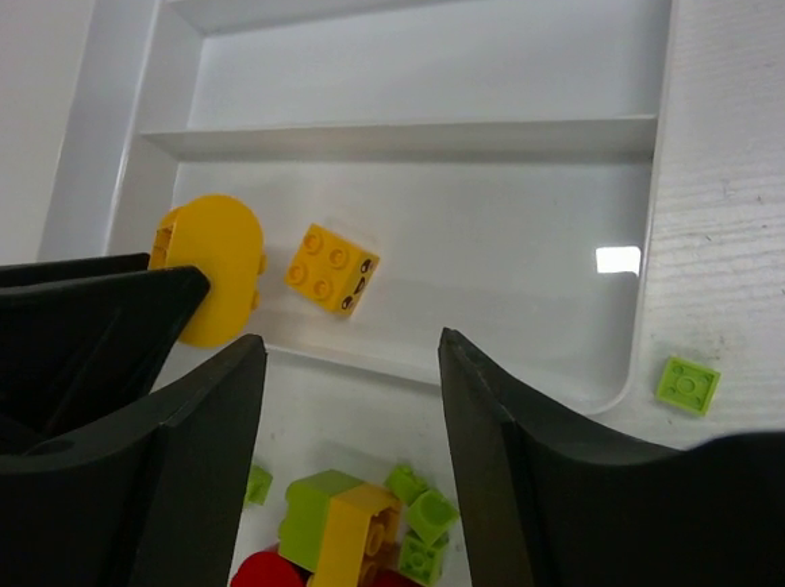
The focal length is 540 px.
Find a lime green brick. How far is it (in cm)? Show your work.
Position in the image: (308, 494)
Edge pixels: (286, 557), (334, 469)
Size in the image = sqrt((334 - 286)^2 + (557 - 469)^2) = 100 px
True size: about 4.1 cm
Depth = focal length * true size / size in the image = 540 * 4.1 / 100 = 22.1 cm
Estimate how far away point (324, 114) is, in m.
0.28
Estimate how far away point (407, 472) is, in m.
0.23
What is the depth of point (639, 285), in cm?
20.1
